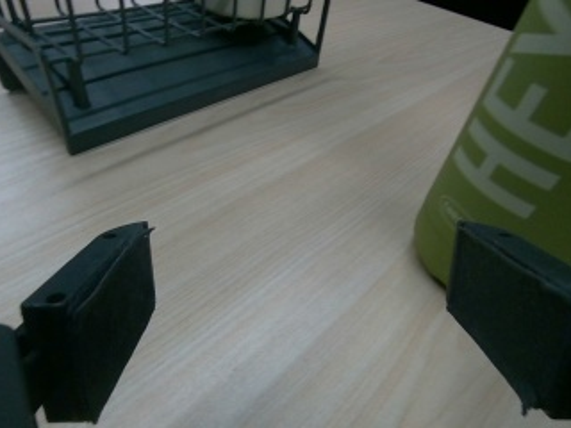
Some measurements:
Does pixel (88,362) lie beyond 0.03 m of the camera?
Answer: Yes.
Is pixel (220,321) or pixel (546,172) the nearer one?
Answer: That would be pixel (546,172).
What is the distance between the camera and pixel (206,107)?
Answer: Roughly 0.274 m from the viewpoint.
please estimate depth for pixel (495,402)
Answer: Roughly 0.147 m from the viewpoint.
